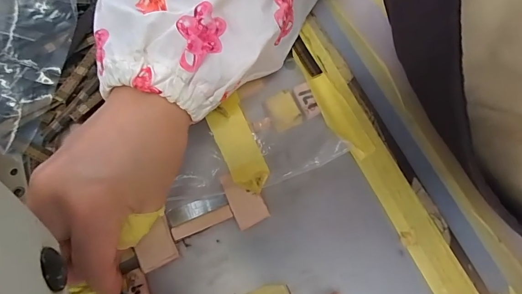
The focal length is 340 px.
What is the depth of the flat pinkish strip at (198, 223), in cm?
21.0
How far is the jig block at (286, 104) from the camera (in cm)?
24.1
